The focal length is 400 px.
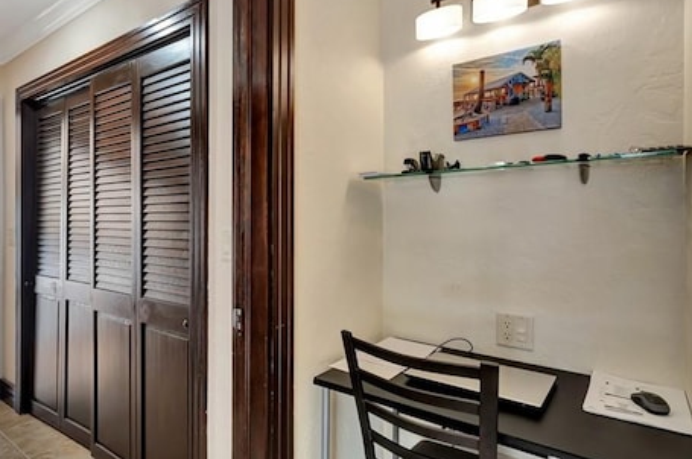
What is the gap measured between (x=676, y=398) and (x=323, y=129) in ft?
4.57

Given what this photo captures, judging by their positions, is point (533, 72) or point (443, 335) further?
point (443, 335)

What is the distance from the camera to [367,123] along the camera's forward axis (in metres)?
1.71

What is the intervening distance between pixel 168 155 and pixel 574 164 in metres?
1.69

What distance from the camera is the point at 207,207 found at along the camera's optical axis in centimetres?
164

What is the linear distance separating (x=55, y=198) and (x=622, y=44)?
3.11 m

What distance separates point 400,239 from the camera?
1.80m

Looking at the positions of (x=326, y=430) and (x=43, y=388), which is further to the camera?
(x=43, y=388)

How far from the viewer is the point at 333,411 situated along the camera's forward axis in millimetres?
1512

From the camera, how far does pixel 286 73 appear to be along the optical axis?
4.27 ft

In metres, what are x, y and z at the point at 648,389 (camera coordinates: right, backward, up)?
(0.93, -1.25, -0.49)

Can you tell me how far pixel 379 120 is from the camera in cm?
179

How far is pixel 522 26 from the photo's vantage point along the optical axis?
4.76ft

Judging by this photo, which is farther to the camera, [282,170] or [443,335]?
[443,335]

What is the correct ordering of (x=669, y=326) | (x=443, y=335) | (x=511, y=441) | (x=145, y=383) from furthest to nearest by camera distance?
(x=145, y=383) → (x=443, y=335) → (x=669, y=326) → (x=511, y=441)

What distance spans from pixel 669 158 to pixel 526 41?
0.63 m

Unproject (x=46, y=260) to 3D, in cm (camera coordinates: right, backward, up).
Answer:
(-197, -270, -19)

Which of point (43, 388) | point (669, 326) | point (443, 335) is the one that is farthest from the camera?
point (43, 388)

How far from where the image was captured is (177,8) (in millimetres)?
1679

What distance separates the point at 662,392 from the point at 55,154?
10.8ft

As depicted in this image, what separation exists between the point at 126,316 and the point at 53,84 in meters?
1.55

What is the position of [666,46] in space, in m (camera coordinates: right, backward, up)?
(1.01, -1.20, 0.58)

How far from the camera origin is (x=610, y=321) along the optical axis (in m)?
1.35
